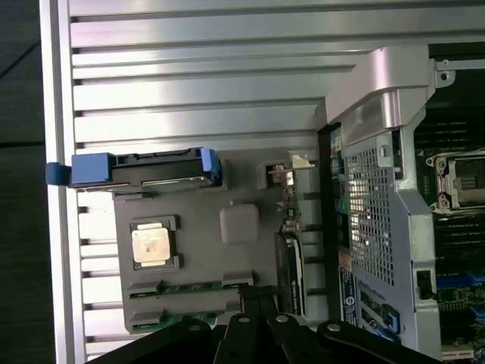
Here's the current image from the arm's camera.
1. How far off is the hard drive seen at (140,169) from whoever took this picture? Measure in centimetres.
21.5
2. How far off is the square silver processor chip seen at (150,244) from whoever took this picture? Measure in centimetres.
34.6
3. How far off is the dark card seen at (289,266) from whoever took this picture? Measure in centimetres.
29.0
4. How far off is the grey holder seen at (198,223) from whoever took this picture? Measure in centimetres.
36.2
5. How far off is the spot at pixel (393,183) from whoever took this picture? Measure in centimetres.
22.2
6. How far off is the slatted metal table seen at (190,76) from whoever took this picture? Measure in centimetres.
37.5
